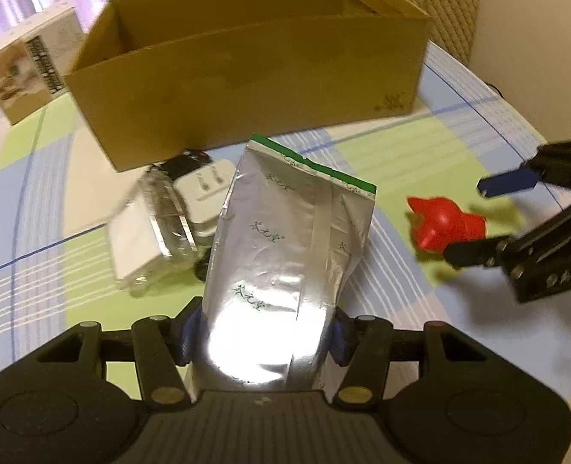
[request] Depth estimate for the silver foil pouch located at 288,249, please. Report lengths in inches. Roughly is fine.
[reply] The camera is 5 inches from the silver foil pouch located at 288,249.
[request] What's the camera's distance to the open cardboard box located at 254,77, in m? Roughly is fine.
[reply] The open cardboard box located at 254,77 sits about 0.24 meters away.
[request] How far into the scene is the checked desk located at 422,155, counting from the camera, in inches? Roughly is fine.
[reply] Around 12 inches.
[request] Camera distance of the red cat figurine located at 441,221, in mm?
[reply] Roughly 216 millimeters.
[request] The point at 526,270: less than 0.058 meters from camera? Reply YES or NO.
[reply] NO
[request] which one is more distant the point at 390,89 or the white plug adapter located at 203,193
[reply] I'd go with the point at 390,89.
